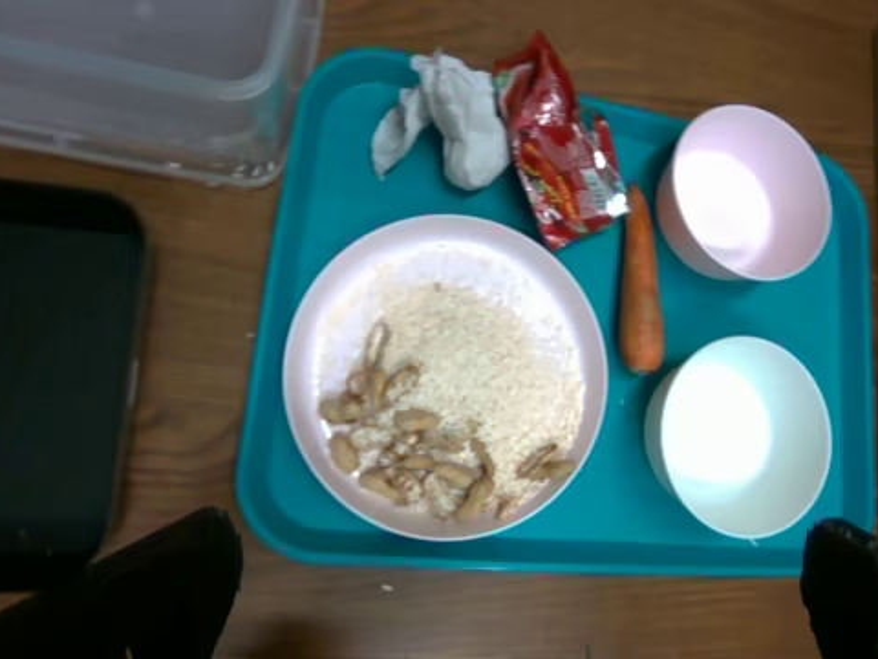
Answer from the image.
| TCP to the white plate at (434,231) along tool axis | 27cm |
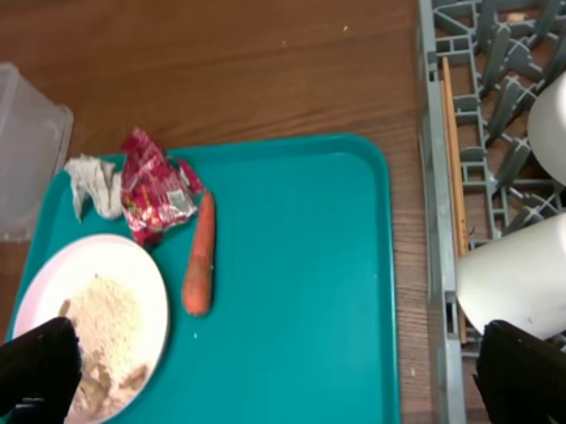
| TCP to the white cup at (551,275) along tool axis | 13cm |
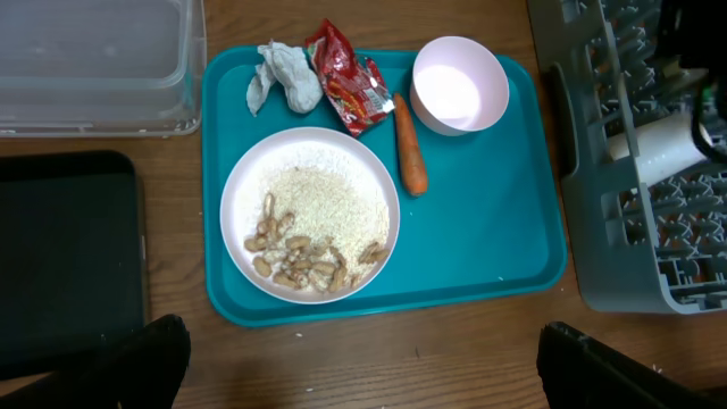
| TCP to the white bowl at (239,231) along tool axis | 26cm |
